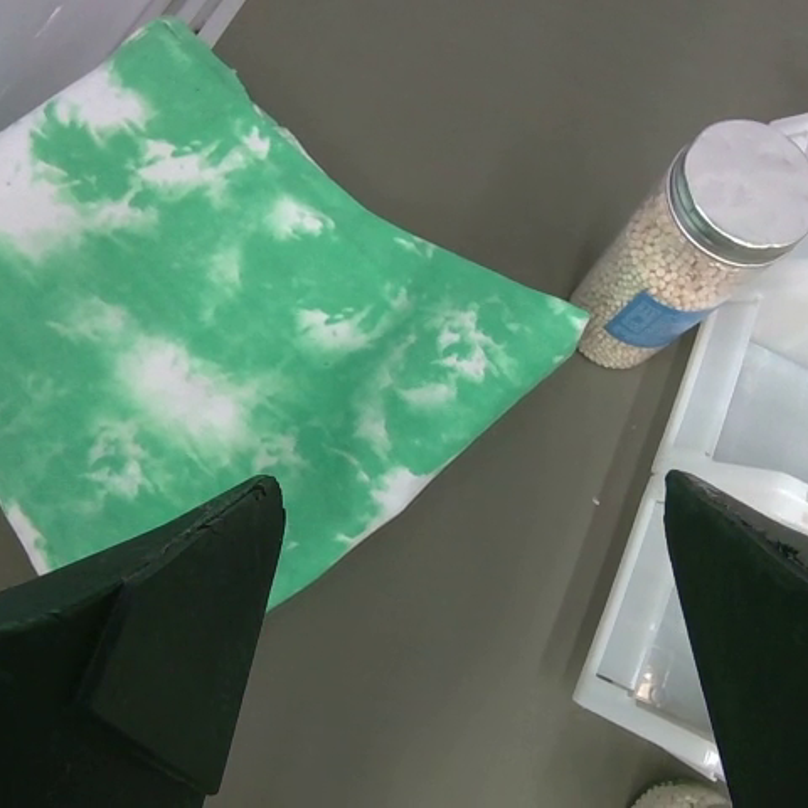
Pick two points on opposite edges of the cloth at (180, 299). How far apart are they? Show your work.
Actual size ≈ 26.3 cm
Endpoints: (19, 123), (384, 521)
Size in pixels = √((384 - 19)² + (521 - 123)²) = 540 px
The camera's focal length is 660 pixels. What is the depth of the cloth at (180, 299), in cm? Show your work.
Depth = focal length × actual size / size in pixels = 660 × 26.3 / 540 = 32.1 cm
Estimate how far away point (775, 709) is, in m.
0.09
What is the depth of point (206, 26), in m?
0.41
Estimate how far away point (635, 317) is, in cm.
31.5
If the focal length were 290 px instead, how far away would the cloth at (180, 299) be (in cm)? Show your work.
Depth = focal length × actual size / size in pixels = 290 × 26.3 / 540 = 14.1 cm
